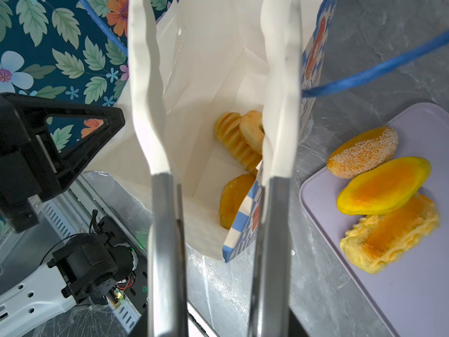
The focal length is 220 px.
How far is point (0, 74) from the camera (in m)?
0.394
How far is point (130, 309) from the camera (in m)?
0.435
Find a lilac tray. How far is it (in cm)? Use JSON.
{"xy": [442, 294], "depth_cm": 32.5}
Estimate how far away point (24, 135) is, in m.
0.122
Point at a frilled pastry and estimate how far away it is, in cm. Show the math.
Pixel: (383, 235)
Endpoints: (348, 258), (434, 204)
Size in pixels = √((434 − 348)² + (258 − 204)²) = 102 px
Actual size ≈ 14.1 cm
Depth = focal length × actual size / size in pixels = 220 × 14.1 / 102 = 30.4 cm
